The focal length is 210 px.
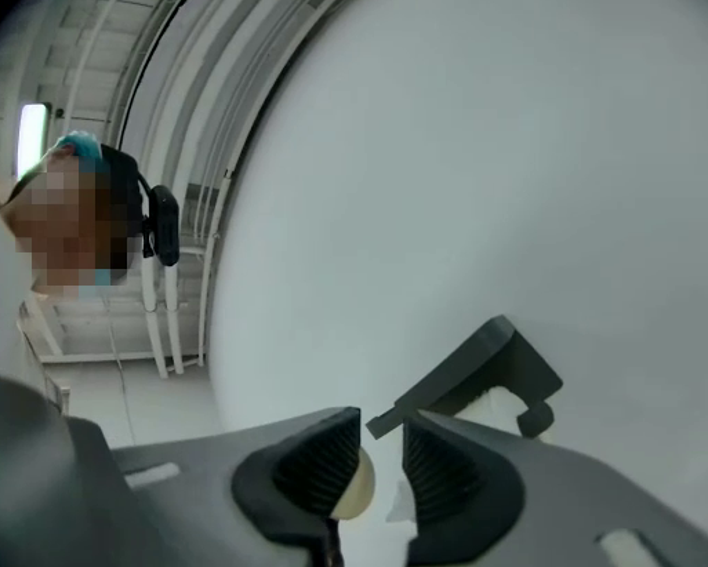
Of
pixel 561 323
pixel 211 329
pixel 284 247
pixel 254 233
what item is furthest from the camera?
pixel 211 329

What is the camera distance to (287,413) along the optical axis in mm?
542

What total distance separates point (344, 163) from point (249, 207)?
2.484ft

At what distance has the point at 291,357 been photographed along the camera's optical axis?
1.749ft

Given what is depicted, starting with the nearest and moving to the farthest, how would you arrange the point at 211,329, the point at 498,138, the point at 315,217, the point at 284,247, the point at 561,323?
the point at 561,323, the point at 498,138, the point at 315,217, the point at 284,247, the point at 211,329

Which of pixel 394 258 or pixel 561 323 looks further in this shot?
pixel 394 258

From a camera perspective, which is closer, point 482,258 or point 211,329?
point 482,258

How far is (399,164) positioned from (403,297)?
0.225 metres

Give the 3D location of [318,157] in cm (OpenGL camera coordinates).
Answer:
(-10.2, 34.0, -53.3)

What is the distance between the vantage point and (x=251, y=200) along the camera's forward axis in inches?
38.38

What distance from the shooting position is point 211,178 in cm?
126.3

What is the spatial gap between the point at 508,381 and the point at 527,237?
16.4cm

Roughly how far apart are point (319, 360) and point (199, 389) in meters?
2.239

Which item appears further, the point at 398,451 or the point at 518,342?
the point at 398,451

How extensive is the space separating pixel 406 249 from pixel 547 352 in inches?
8.98

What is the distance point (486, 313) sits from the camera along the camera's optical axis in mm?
211

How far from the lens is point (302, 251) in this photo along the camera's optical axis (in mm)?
528

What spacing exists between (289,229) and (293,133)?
1.402 ft

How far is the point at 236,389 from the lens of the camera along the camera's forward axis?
1.012 m

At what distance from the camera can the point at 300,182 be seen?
59.1cm

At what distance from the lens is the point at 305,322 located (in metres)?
0.490

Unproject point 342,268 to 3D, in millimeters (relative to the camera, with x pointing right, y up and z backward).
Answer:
(-21, 29, -405)

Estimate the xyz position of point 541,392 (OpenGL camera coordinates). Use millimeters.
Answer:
(196, -112, -148)
